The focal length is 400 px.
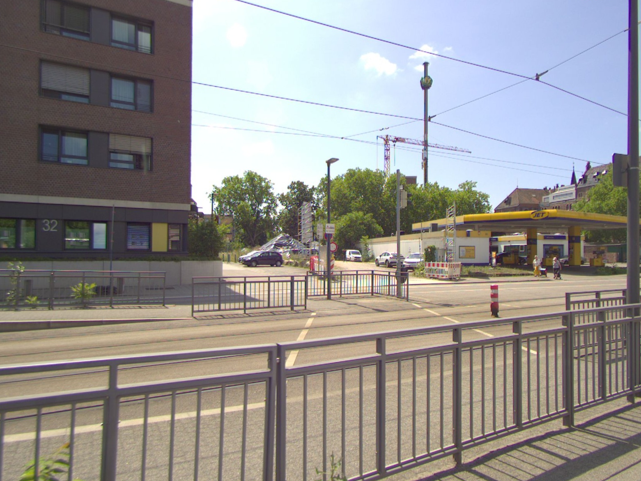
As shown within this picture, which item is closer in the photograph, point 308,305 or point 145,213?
point 308,305

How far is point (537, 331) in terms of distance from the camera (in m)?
8.11

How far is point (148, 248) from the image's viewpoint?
20258mm

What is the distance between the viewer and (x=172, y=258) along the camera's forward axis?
64.8ft

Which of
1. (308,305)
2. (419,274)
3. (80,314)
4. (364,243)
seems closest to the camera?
(80,314)

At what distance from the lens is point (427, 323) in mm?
8918

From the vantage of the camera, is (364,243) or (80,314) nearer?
(80,314)

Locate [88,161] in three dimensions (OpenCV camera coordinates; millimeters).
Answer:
(-11119, -3625, 18974)

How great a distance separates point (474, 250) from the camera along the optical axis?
42641mm

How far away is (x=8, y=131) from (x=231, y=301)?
1401cm

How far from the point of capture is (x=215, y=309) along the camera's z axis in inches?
409

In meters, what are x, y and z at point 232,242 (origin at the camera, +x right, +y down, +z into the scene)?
(-14.11, 0.26, 64.31)

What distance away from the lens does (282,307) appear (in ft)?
36.4

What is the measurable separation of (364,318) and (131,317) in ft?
17.7

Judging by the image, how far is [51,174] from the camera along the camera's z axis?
59.8 ft

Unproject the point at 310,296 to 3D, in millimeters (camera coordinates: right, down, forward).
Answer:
(-347, 1812, 13610)

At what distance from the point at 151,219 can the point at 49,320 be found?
12.7 meters

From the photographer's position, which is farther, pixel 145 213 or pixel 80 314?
pixel 145 213

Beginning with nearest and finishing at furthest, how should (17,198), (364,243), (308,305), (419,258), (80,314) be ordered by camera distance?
(80,314)
(308,305)
(17,198)
(419,258)
(364,243)

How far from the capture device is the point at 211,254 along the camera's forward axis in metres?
21.8

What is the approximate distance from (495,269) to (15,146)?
30671 mm

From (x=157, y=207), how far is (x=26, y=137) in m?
6.25

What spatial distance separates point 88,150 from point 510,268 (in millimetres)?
29601
